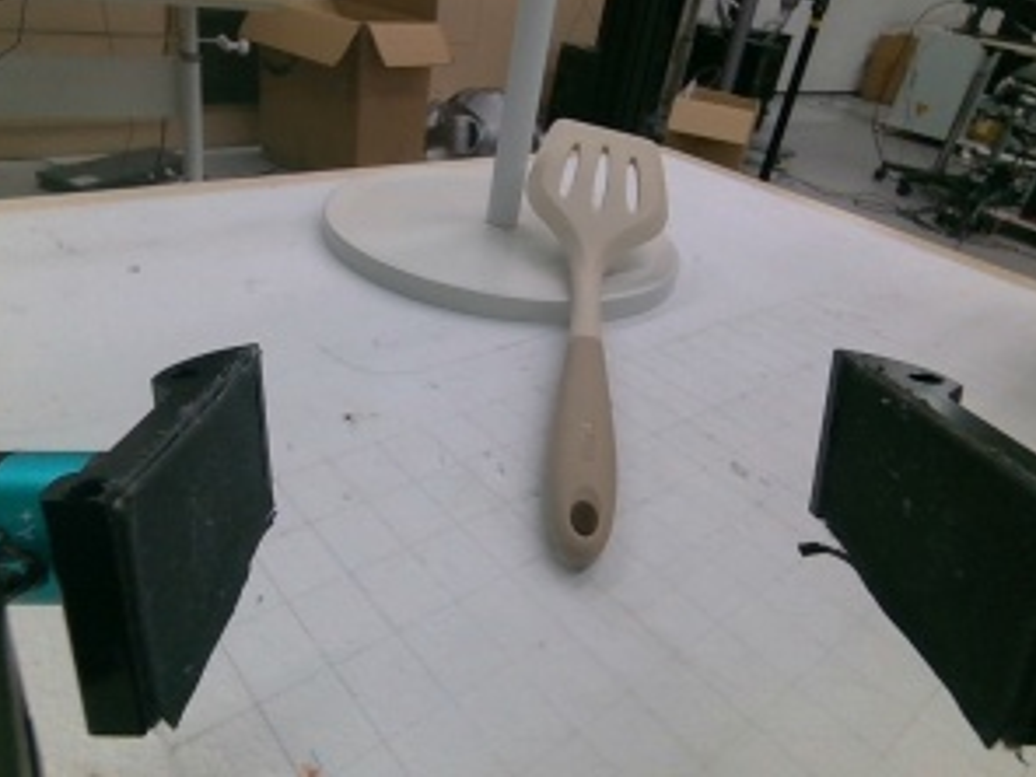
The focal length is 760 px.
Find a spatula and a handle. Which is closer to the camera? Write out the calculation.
Spatula: at (596, 187), depth ≈ 41.6 cm
Handle: at (586, 460), depth ≈ 24.7 cm
Depths: 24.7 < 41.6
Closer: handle
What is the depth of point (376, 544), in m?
0.225
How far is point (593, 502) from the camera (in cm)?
23.2
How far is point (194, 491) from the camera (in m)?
0.079
